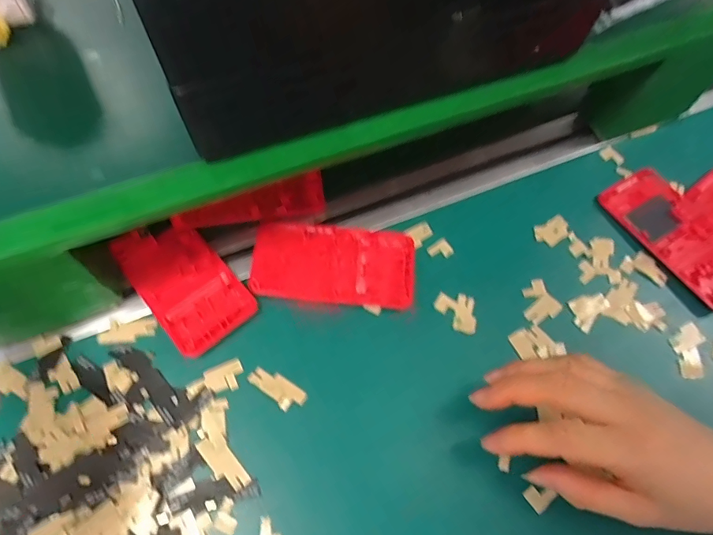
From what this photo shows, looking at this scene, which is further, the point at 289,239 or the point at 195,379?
the point at 289,239

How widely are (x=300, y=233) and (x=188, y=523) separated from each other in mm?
210

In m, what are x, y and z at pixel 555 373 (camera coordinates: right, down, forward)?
(0.110, 0.059, 0.259)

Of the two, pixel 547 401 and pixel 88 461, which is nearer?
pixel 547 401

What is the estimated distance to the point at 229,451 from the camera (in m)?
0.30

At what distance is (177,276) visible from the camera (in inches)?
13.18

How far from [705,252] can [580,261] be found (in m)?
0.10

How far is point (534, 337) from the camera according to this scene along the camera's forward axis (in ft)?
1.12

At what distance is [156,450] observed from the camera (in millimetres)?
292

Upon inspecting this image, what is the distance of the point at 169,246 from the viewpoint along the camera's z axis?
1.134ft

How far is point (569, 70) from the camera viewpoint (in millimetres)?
326

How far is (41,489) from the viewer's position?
0.895 feet

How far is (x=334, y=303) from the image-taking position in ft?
1.11

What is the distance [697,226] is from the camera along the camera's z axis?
372 mm

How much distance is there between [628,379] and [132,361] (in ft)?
1.04

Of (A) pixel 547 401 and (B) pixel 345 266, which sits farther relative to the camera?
(B) pixel 345 266

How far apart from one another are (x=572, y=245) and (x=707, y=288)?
0.320 ft

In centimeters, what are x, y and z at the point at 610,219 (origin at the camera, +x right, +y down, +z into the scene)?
(20.9, -3.9, 38.6)

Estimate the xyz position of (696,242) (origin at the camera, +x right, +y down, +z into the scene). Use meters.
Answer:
(0.265, -0.019, 0.370)

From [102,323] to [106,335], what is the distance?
11 millimetres

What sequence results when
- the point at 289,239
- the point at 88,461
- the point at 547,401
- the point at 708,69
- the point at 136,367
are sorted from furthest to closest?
the point at 708,69
the point at 289,239
the point at 136,367
the point at 88,461
the point at 547,401

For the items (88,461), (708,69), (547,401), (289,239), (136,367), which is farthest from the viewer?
(708,69)

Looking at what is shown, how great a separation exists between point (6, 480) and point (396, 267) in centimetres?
29.3
